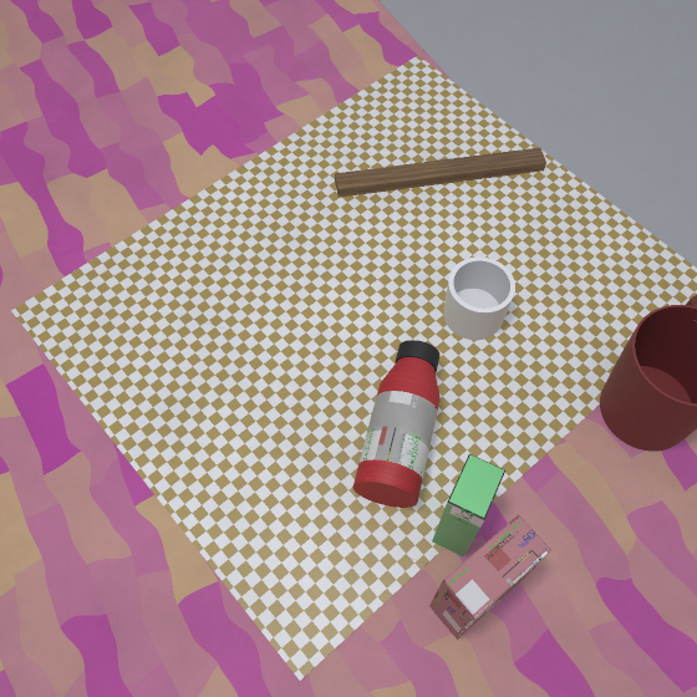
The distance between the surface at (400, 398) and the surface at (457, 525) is 9 centimetres.
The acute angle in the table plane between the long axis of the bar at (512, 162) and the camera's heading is 80 deg.
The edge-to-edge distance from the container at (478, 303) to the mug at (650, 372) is 8 centimetres.
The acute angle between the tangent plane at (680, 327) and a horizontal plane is 88 deg.
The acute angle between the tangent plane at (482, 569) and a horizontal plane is 0 deg.
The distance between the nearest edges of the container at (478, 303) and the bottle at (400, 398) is 3 centimetres.
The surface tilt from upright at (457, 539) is 0 deg.
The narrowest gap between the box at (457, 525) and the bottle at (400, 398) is 2 centimetres.
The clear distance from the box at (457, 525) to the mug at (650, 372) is 11 centimetres.
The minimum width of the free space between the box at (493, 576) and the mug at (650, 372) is 12 centimetres.
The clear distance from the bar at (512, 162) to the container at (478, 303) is 11 centimetres.
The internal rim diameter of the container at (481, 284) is 4 centimetres.
